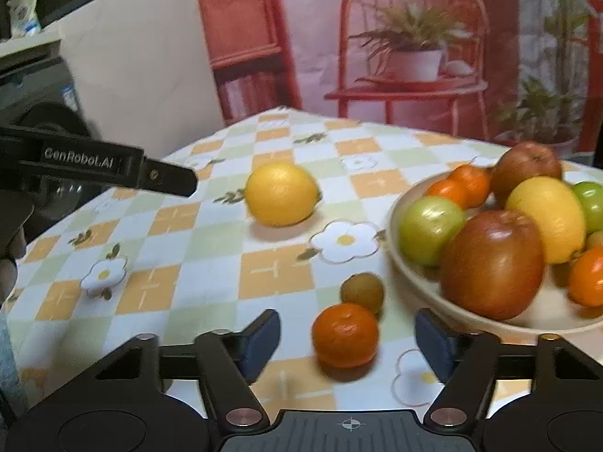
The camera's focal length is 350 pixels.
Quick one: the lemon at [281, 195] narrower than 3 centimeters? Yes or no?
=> no
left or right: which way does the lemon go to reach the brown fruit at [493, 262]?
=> right
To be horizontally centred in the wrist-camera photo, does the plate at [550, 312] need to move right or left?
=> left
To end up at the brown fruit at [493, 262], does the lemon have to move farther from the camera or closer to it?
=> closer
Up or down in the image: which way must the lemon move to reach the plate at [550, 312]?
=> down
